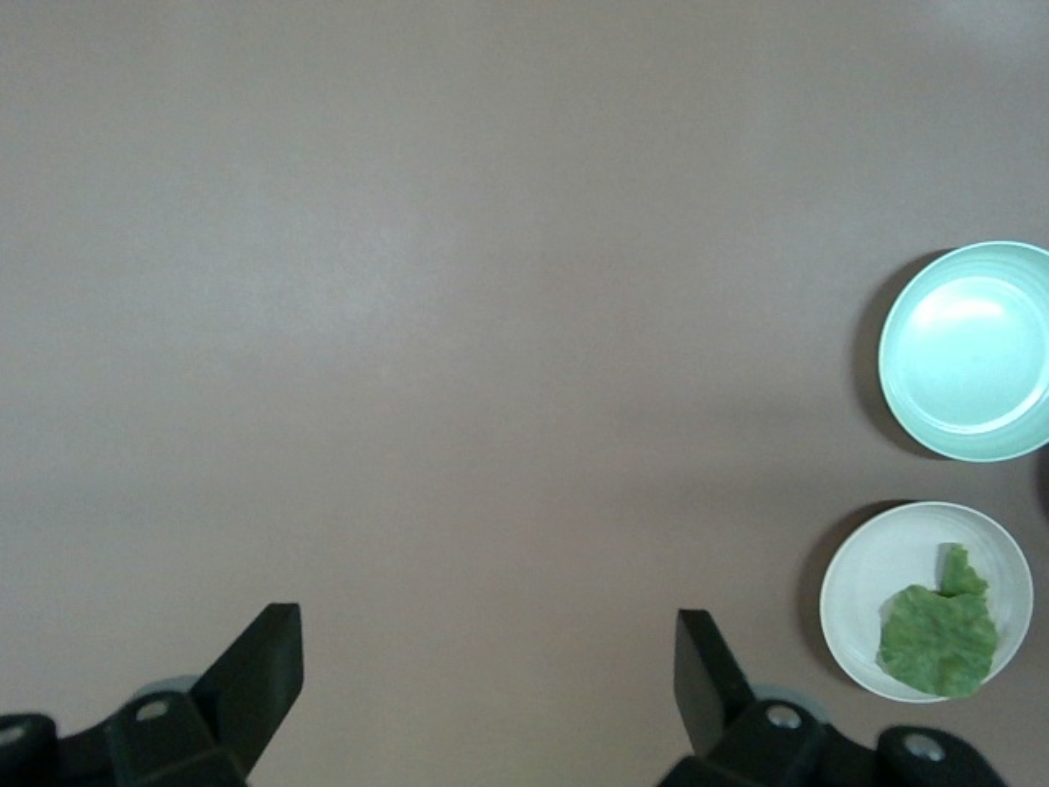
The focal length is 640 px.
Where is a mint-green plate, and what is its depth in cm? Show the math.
Location: (962, 359)
Opposite edges: (963, 246), (963, 459)
Size in pixels = 459 - 246 = 213 px
Real size ≈ 19.3 cm
Distance = focal length × real size / size in pixels = 640 × 19.3 / 213 = 58.0 cm
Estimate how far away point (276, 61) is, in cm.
56.5
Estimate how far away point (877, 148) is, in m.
0.567
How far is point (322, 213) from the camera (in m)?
0.580
